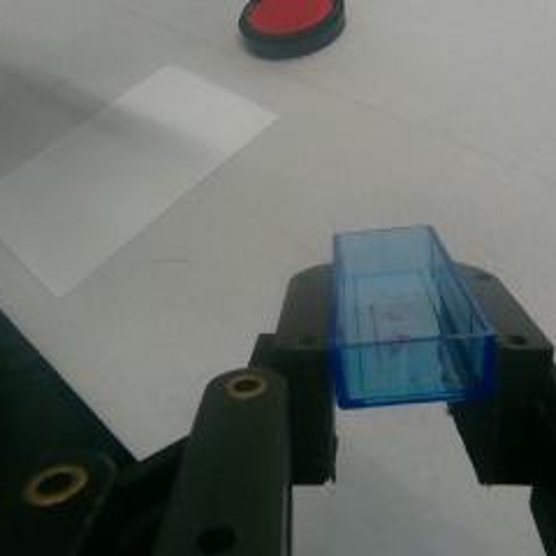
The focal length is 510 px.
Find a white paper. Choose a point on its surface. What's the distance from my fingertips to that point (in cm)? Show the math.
Where the fingertips would meet: pixel (384, 306), depth: about 11.2 cm
White paper: pixel (84, 195), depth: about 27.0 cm
Forward = object depth - fingertip depth = 27.0 - 11.2 = 15.8 cm
Right of the fingertips: about -14.9 cm
Down from the fingertips: about -5.0 cm
Total distance = sqrt(forward^2 + right^2 + down^2) = sqrt(15.8^2 + (-14.9)^2 + (-5.0)^2) = 22.3 cm
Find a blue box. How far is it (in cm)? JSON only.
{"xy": [411, 353], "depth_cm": 7.3}
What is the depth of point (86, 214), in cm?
26.2
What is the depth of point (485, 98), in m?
0.265
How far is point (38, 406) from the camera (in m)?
0.210
